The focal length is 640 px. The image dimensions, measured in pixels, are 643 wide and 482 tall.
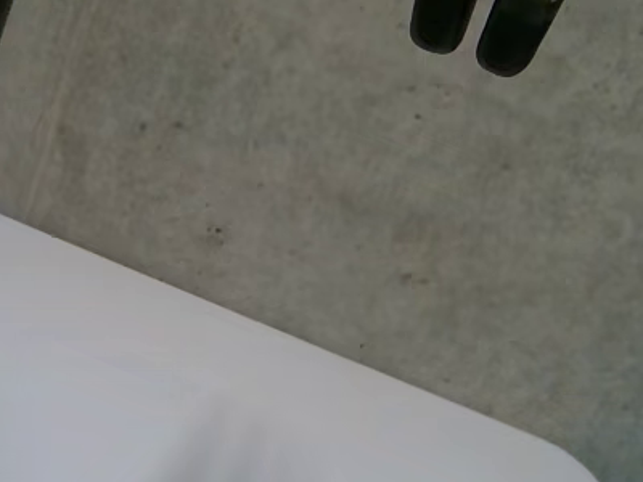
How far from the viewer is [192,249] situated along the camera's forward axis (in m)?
0.676

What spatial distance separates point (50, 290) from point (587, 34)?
55.0cm

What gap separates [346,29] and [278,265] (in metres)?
0.250

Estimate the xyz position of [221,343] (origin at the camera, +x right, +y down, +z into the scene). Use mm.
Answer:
(-98, 99, 616)

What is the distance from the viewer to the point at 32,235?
25.76 inches

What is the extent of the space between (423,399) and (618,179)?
11.32 inches

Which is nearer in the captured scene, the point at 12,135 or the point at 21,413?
the point at 21,413

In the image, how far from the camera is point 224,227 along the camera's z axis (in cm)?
66.8

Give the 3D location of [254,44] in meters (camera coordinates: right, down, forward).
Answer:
(-0.066, -0.196, 0.619)

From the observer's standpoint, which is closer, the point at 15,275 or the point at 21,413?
the point at 21,413

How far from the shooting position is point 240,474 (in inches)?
18.48

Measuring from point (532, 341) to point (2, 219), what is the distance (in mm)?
578

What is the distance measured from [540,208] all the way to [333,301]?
226 mm

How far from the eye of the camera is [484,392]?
2.285 feet

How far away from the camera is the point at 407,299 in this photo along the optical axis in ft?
2.218

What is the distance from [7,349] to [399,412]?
1.198 ft

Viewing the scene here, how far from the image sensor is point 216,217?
0.666 metres

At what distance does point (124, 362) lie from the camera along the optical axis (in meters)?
0.522

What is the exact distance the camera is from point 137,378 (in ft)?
1.687

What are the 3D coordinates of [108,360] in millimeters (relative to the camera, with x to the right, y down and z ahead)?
(-176, 99, 514)
